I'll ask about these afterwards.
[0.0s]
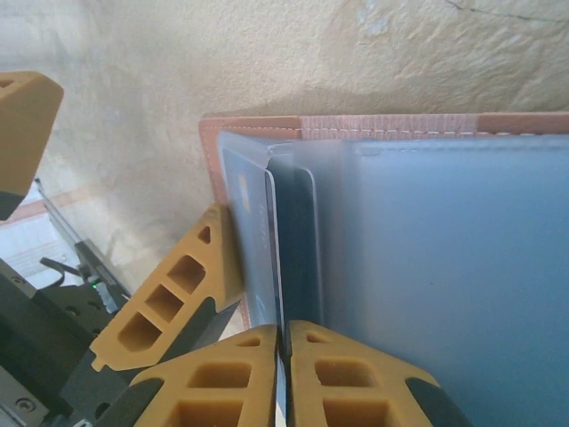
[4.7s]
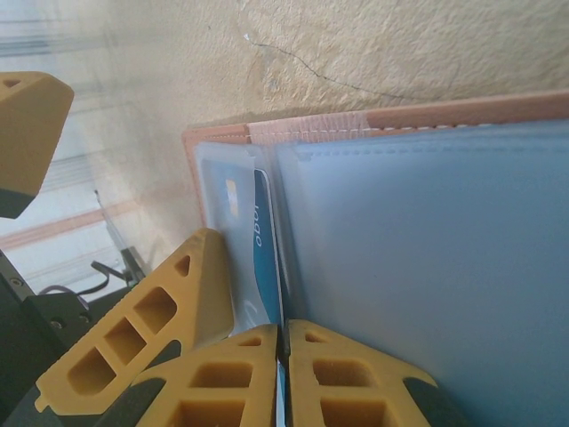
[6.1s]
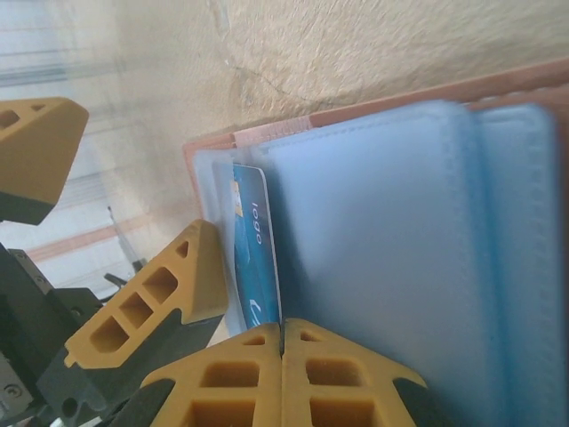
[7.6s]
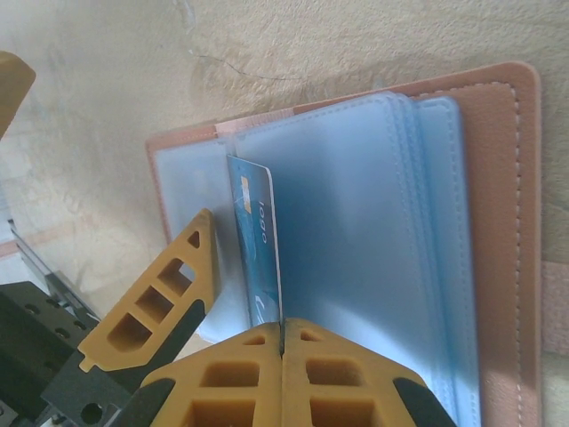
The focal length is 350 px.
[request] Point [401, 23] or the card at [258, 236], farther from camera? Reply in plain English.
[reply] The card at [258, 236] sits farther back.
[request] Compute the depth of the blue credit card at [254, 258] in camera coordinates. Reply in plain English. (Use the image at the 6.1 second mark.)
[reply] I'd estimate 103 mm.
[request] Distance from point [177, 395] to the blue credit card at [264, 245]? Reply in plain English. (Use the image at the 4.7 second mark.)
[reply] The distance is about 48 mm.
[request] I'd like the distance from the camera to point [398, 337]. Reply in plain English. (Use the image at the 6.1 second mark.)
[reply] It's about 70 mm away.
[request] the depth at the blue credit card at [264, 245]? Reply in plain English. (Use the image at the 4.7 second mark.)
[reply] Roughly 99 mm from the viewpoint.
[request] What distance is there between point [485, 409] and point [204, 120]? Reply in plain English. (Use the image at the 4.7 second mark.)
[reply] approx 114 mm
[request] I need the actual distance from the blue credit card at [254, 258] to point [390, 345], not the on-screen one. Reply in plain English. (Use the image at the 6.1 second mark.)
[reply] Roughly 45 mm in a straight line.
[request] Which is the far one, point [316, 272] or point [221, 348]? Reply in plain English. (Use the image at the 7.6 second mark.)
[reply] Point [316, 272], it's more distant.
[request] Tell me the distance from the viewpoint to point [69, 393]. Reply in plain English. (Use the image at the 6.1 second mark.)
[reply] Roughly 111 mm from the viewpoint.
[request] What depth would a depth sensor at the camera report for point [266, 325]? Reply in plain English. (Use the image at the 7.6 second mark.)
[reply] It's about 86 mm away.
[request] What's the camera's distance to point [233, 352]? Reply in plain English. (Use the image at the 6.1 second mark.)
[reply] About 73 mm.
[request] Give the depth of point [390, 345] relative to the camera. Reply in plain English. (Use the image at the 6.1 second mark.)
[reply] 72 mm from the camera.
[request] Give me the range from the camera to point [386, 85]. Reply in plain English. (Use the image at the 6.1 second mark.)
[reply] It's about 63 mm away.
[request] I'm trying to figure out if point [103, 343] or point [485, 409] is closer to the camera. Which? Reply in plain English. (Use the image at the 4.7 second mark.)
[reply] I'd say point [485, 409].
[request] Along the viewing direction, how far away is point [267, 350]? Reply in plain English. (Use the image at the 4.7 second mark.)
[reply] It's about 74 mm away.
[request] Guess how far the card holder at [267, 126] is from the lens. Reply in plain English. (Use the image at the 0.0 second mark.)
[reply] Its depth is about 108 mm.
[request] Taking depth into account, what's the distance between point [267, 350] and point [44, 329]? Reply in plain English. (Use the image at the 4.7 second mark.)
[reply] They're about 117 mm apart.
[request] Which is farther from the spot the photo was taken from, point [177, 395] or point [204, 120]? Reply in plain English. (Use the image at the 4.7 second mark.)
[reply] point [204, 120]
